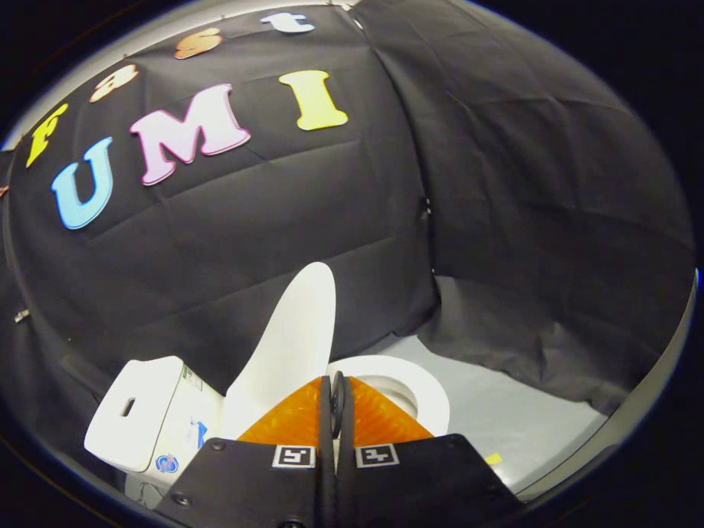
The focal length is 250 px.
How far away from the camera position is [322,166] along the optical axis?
0.662m

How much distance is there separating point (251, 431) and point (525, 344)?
85.9 centimetres

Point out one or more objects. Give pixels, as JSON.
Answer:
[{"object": "tank", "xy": [142, 409]}, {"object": "seat ring", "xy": [427, 390]}]

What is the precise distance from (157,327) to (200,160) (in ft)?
2.039

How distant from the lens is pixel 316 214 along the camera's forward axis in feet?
2.279

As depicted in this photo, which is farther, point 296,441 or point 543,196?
point 543,196

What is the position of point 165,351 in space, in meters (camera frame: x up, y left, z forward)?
(-0.344, 0.654, 0.655)

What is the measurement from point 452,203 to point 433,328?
566 millimetres

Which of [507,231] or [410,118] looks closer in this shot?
[507,231]

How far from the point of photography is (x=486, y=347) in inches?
29.55

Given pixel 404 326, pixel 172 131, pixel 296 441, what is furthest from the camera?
pixel 404 326

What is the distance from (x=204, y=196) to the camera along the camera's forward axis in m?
0.581

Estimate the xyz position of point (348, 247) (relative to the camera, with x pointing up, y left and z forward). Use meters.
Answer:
(0.059, 0.009, 0.757)

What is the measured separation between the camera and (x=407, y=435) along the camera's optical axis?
2.78 inches

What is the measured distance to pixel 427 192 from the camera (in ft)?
2.664

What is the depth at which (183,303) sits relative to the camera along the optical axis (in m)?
0.636

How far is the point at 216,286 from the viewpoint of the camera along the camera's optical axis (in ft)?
2.150

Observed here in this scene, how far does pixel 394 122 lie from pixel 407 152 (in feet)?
0.411
